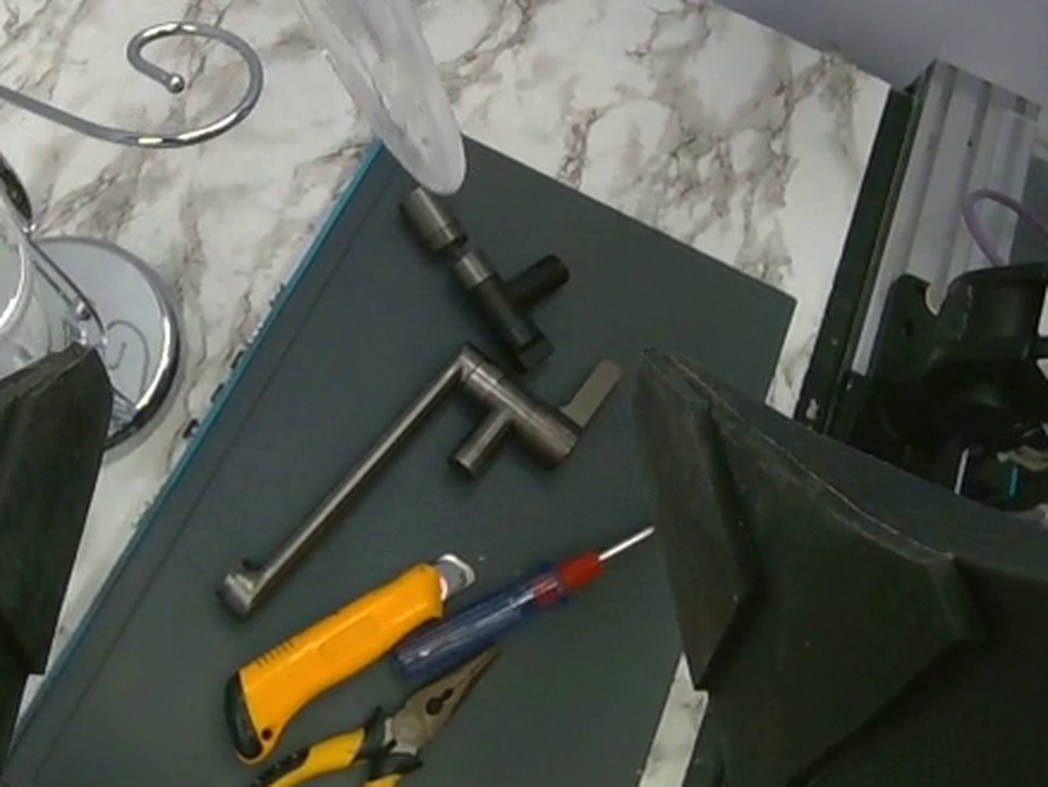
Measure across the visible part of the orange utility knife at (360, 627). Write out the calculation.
Actual size ≈ 13.9 cm
Opposite edges: (231, 730), (450, 556)
Apparent size = √((450 - 231)² + (730 - 556)²) = 280 px
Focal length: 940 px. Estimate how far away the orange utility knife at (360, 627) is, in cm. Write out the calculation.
Depth = focal length × actual size / apparent size = 940 × 13.9 / 280 = 46.7 cm
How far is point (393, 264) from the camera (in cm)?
57.9
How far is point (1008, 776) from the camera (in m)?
0.063
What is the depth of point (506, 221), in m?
0.601
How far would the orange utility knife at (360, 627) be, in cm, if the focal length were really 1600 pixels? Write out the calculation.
Depth = focal length × actual size / apparent size = 1600 × 13.9 / 280 = 79.4 cm
